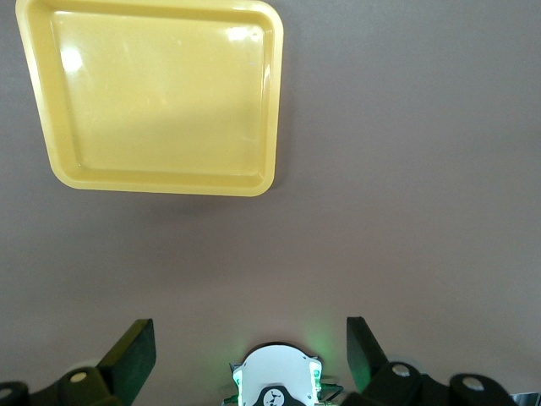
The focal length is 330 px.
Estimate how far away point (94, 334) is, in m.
0.65
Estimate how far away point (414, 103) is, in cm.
48.1
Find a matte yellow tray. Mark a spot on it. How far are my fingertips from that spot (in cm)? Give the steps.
Where the fingertips would meet: pixel (251, 323), depth ≈ 16.4 cm
Matte yellow tray: pixel (156, 92), depth ≈ 47.2 cm
Forward = object depth - fingertip depth = 47.2 - 16.4 = 30.8 cm
Right of the fingertips ≈ -15.7 cm
Down from the fingertips ≈ -22.2 cm
Distance = √(forward² + right² + down²) = √(30.8² + (-15.7)² + (-22.2)²) = 41.1 cm
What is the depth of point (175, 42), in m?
0.45
